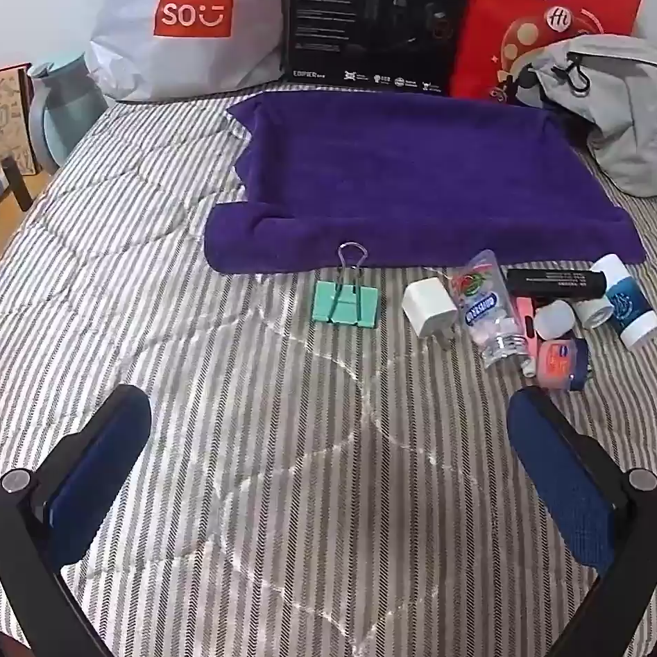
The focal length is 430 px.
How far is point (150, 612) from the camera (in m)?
0.150
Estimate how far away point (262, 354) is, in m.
0.263
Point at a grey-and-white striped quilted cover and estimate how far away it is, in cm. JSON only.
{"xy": [327, 513], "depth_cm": 19.9}
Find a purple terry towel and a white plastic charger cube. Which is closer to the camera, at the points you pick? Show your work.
Purple terry towel: at (427, 181), depth ≈ 38.6 cm
White plastic charger cube: at (427, 303), depth ≈ 26.6 cm
Depths: 26.6 < 38.6
Closer: white plastic charger cube
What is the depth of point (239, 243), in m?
0.282
